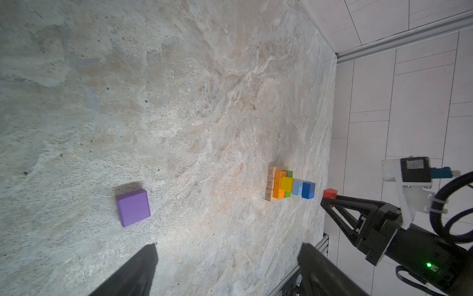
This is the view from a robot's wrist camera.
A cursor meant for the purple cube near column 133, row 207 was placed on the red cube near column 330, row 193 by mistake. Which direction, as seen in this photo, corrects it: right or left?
Left
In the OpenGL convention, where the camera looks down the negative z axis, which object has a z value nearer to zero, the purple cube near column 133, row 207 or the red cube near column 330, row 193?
The purple cube
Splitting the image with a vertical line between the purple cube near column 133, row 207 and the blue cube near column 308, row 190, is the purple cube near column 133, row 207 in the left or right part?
Left
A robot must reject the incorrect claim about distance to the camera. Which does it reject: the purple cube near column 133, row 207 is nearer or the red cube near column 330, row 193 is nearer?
The red cube is nearer
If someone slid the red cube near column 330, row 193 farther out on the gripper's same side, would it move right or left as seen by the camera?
Right
